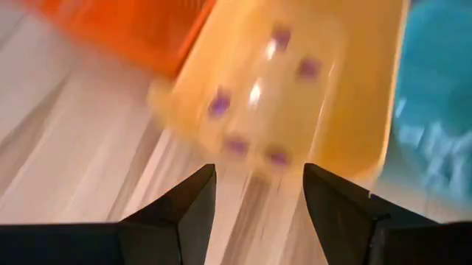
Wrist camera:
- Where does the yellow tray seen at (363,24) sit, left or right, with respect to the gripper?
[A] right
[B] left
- A
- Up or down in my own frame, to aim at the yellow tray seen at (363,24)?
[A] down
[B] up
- B
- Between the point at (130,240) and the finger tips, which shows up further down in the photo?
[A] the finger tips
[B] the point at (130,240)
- B
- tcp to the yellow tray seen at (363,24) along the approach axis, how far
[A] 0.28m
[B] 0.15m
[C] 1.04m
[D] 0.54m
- B
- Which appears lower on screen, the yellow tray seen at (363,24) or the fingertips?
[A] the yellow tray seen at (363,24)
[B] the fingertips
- B
